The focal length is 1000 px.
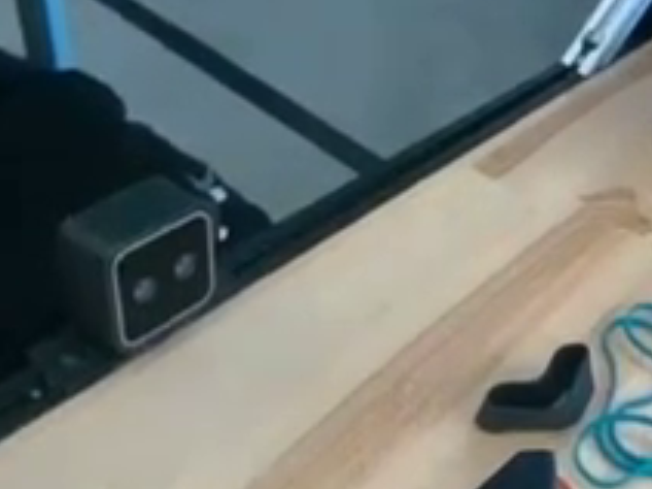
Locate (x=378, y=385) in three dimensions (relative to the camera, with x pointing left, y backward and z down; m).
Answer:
(-0.021, -0.388, 0.054)

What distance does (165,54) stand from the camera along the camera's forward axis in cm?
207.3

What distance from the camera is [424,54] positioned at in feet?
7.199

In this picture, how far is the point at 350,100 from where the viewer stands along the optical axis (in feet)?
6.643

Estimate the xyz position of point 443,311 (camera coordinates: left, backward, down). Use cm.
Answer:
(-4.9, -42.2, 2.8)

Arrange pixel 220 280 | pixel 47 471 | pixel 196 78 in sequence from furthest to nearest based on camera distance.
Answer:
pixel 196 78
pixel 220 280
pixel 47 471

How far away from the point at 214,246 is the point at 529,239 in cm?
15.5

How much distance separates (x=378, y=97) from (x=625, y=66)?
1.462 metres

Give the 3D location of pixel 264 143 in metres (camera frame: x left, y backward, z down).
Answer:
(0.099, -1.890, -0.176)

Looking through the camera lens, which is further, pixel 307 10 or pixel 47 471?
pixel 307 10

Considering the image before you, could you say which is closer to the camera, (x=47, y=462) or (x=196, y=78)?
(x=47, y=462)

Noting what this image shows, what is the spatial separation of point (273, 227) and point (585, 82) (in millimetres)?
230

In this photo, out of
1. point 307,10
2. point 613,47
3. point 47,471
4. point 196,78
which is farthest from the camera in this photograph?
point 307,10

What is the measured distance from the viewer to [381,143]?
1.922 meters

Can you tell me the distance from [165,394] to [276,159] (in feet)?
4.919

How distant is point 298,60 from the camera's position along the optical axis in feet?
6.937

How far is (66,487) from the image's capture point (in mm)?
343

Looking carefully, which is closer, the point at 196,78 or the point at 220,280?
the point at 220,280

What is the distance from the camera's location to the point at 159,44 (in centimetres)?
208.9

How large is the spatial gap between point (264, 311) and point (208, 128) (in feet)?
5.003

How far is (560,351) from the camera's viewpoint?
15.24 inches

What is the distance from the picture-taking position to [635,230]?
47.8cm

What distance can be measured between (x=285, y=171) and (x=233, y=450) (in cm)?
149.5
